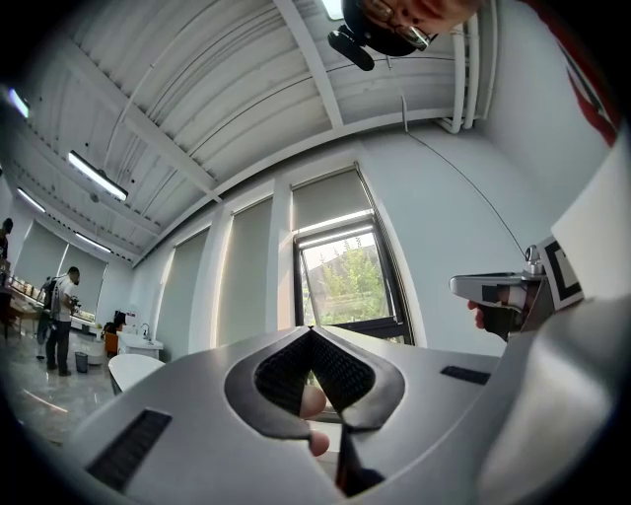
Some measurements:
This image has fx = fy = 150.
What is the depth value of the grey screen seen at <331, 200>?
around 130.4 centimeters
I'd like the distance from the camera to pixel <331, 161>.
around 131.1 centimeters
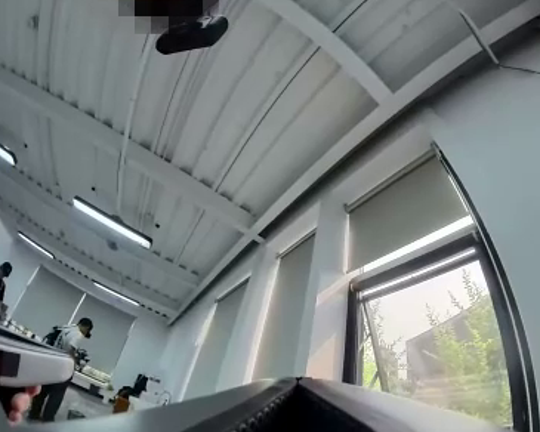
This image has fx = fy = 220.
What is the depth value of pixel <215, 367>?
around 211.2 centimeters
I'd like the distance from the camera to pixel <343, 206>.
around 161.0 centimeters
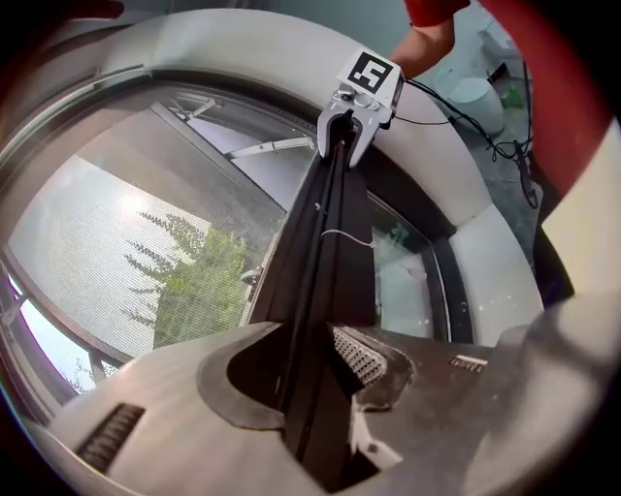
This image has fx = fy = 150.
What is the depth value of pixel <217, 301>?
around 36.8 centimeters
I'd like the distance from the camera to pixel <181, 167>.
around 35.4 centimeters
